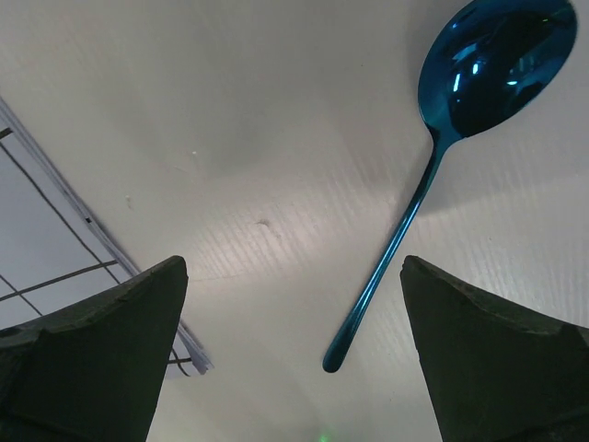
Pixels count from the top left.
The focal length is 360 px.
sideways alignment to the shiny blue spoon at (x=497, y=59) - Right: 6 centimetres.
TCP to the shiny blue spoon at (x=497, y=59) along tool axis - 2 centimetres.
